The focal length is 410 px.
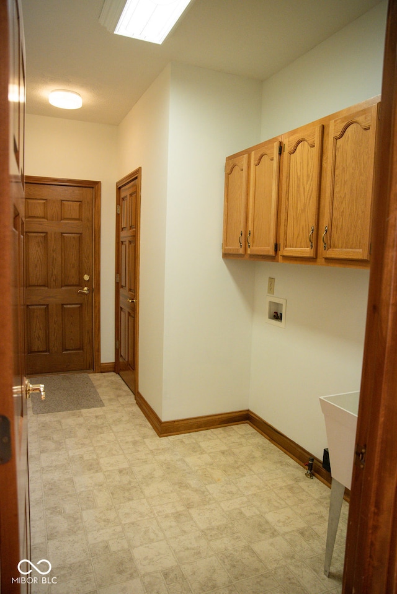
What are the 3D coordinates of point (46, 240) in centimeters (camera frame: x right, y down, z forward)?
(-166, -62, 445)

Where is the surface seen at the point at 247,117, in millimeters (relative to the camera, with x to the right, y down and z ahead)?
(390, -1424, 3229)

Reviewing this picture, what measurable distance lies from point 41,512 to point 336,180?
2368 mm

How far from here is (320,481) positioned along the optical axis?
262 cm

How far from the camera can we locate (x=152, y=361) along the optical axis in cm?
339

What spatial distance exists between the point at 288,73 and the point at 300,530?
116 inches

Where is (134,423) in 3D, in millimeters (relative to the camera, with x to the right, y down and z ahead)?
(-534, 1062, 3424)

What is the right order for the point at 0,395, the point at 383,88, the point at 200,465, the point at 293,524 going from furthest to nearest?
the point at 200,465
the point at 293,524
the point at 383,88
the point at 0,395

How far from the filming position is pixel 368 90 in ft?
7.32

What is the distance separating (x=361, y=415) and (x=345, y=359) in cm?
156

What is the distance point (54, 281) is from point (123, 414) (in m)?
1.78

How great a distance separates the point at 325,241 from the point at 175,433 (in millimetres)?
1950

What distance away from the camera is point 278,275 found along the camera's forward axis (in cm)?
309

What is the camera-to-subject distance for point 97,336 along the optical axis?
4.74 m

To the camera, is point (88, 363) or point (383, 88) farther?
point (88, 363)

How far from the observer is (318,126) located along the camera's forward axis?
2146mm

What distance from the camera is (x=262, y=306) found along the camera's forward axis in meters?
3.30

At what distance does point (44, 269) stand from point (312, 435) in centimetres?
325

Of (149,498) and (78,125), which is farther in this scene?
(78,125)

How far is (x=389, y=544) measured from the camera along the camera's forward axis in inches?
35.9

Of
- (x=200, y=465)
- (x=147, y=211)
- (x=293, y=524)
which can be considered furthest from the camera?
(x=147, y=211)

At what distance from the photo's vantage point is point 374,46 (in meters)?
2.19

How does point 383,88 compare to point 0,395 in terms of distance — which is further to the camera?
point 383,88
